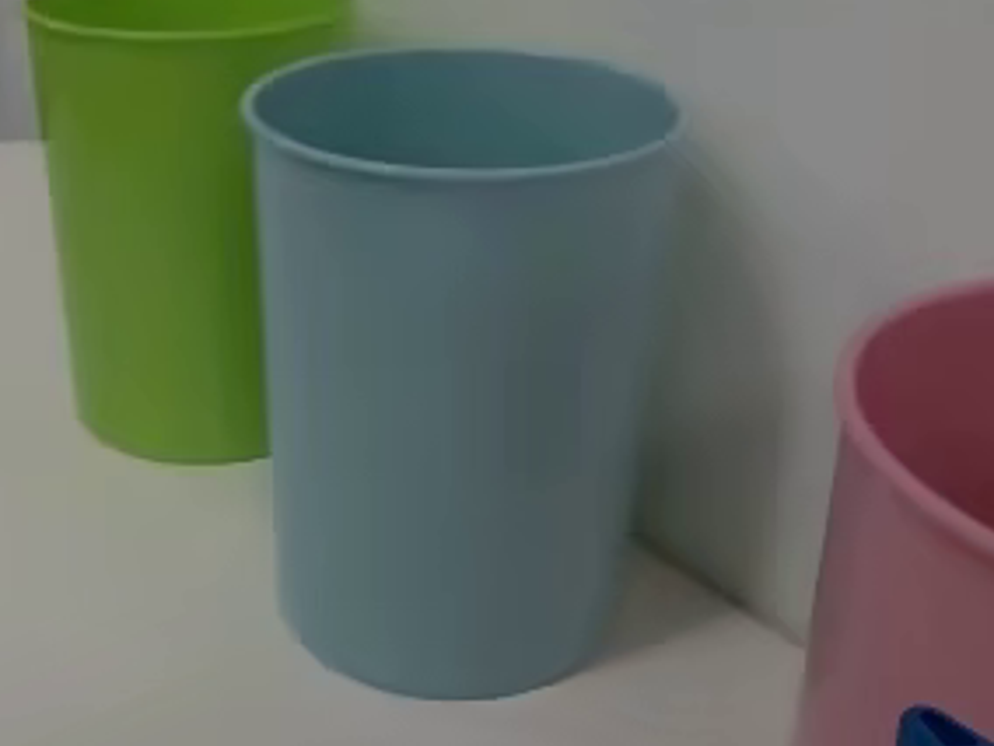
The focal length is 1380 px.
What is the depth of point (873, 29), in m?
0.479
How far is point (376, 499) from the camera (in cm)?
51.7
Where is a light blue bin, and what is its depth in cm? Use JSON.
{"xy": [460, 365], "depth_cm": 48.1}
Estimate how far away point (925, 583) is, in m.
0.278
